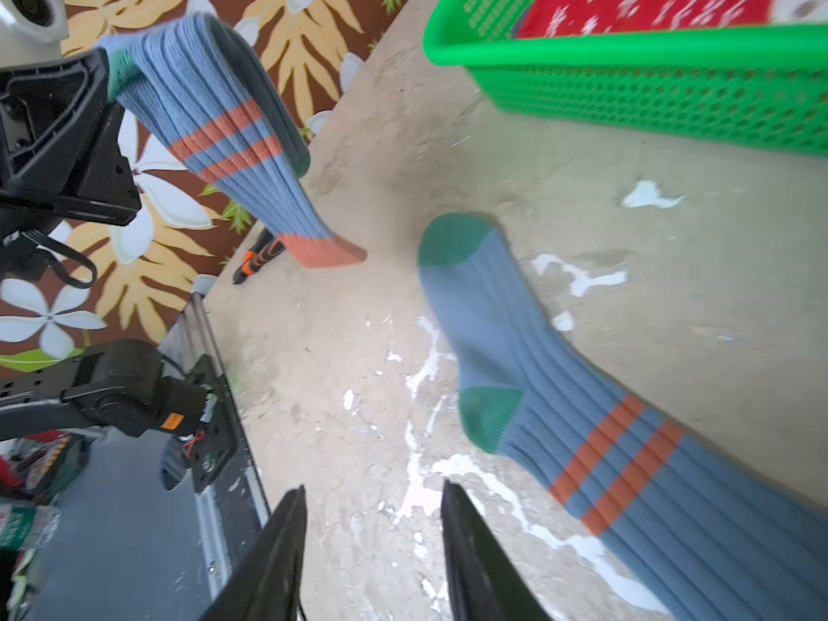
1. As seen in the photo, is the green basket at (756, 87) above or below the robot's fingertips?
above
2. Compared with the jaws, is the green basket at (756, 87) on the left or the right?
right
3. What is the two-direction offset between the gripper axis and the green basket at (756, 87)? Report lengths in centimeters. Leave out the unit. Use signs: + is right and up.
18.4, 10.2
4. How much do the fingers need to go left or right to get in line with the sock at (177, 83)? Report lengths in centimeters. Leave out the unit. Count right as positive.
-10.2
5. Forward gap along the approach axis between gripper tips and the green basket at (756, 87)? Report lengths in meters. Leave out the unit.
0.132
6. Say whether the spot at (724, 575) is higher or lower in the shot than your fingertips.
lower
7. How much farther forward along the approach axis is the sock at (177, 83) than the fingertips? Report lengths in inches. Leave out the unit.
5.8
